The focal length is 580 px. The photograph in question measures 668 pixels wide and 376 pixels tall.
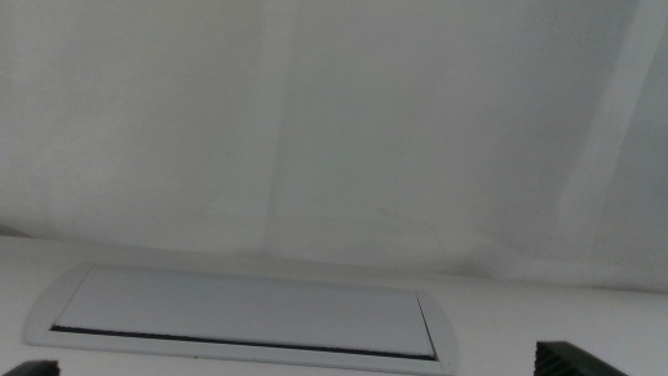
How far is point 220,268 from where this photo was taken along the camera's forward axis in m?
0.559

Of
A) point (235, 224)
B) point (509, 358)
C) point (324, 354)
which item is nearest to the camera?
point (324, 354)

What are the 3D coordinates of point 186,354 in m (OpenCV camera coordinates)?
(-0.108, 0.123, 0.430)

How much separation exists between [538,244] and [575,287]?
6.1cm

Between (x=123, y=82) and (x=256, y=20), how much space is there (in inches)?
5.12

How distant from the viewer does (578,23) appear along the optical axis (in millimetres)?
500

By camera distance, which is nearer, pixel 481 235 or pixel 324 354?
pixel 324 354

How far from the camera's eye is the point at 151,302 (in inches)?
18.91

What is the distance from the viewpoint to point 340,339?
470 mm

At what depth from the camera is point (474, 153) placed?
0.548 meters

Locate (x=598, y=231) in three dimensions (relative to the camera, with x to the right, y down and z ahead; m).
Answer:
(0.261, 0.043, 0.591)

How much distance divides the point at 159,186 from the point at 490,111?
31.3cm

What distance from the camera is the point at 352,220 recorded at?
1.882 ft

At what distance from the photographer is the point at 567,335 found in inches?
20.60

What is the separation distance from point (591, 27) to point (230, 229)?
1.213ft

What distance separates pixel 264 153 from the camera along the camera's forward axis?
0.536 metres

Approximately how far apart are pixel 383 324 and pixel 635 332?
0.760 ft

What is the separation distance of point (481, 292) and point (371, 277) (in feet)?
0.347

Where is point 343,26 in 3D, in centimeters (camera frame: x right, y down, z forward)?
(0.7, -13.5, 48.8)

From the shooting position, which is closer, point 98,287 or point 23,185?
point 98,287

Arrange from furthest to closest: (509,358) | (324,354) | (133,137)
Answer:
(133,137)
(509,358)
(324,354)

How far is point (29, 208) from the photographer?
1.838 ft

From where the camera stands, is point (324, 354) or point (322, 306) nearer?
point (324, 354)
